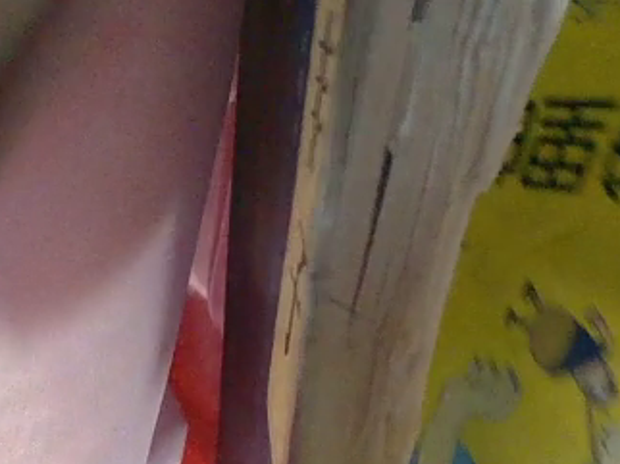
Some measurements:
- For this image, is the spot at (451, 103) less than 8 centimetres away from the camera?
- Yes
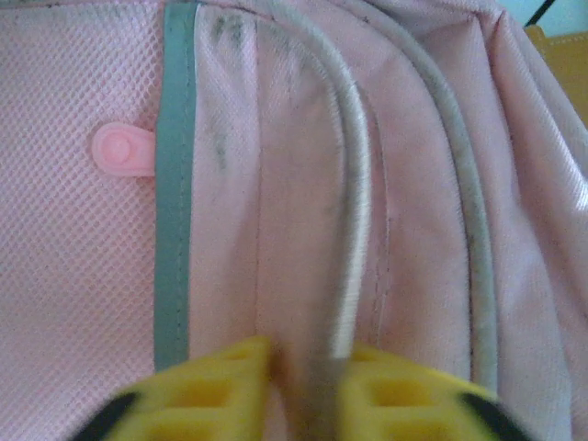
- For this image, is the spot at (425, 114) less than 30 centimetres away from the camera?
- Yes
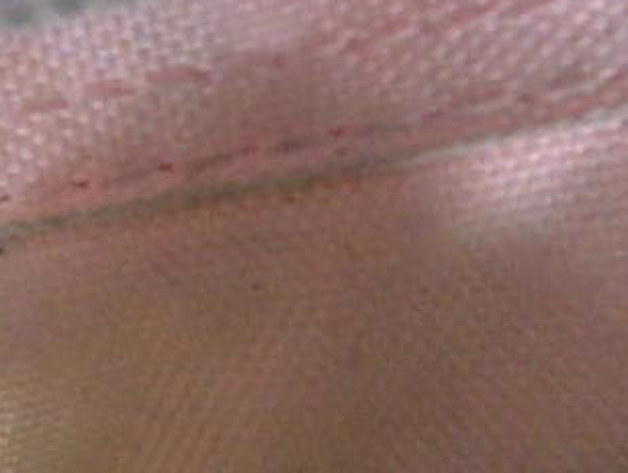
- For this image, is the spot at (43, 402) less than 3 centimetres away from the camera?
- No
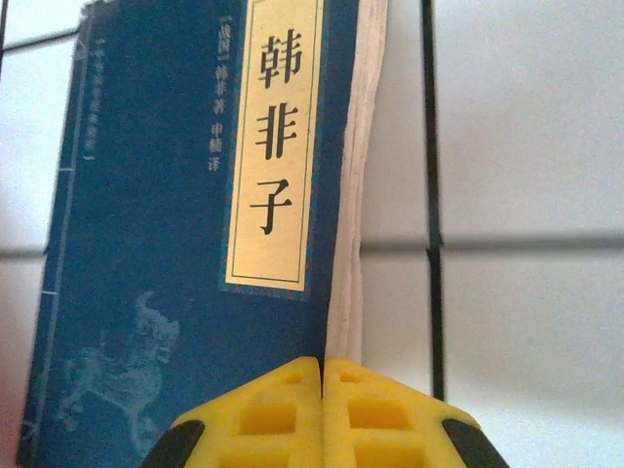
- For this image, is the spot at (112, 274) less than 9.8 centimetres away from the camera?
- No
